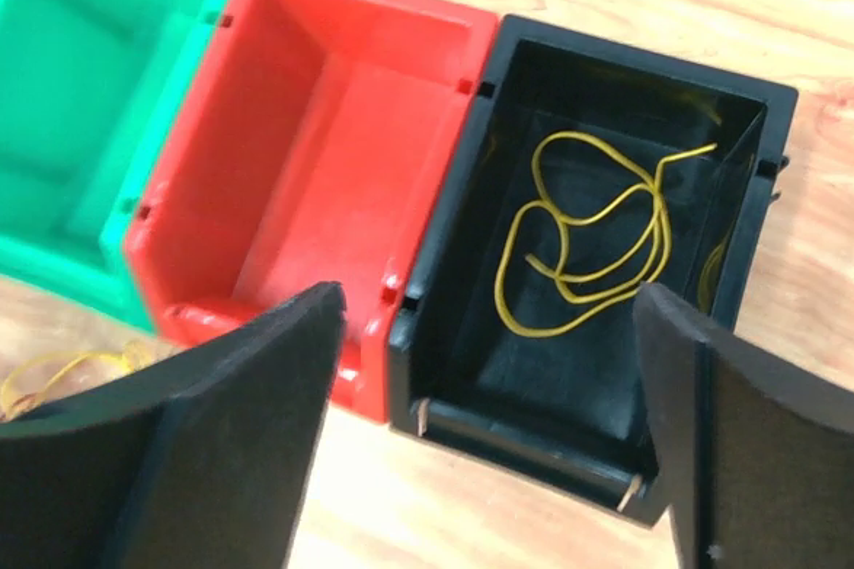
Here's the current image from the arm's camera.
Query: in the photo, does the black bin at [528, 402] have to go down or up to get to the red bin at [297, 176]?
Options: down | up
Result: up
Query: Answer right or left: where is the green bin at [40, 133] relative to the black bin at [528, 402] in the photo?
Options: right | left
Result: left
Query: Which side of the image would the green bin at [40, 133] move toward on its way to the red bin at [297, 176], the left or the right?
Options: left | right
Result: right
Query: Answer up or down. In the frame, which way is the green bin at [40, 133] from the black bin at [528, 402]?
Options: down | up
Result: up
